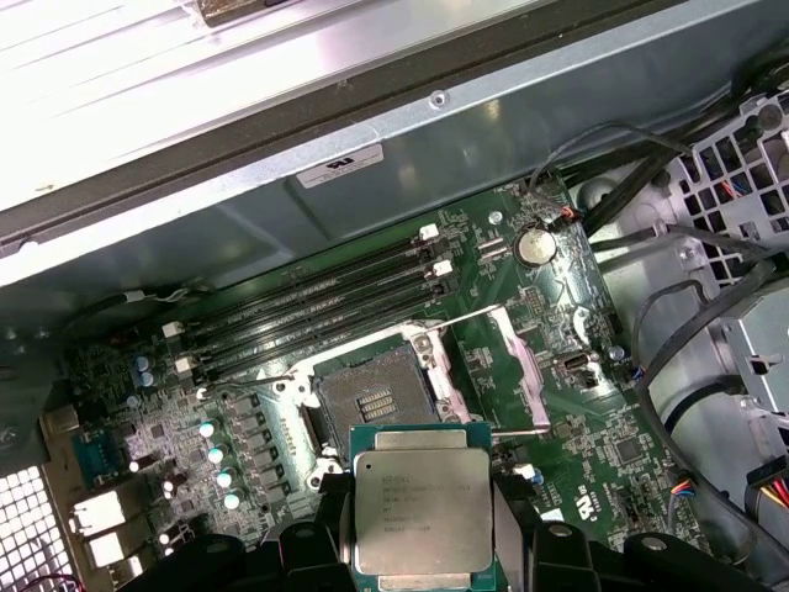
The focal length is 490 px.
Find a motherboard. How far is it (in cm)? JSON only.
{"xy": [273, 382], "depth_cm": 27.3}
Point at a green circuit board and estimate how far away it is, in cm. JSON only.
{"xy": [598, 459], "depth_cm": 26.7}
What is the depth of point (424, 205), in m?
0.26
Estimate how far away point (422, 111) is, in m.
0.13
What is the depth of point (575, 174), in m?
0.29
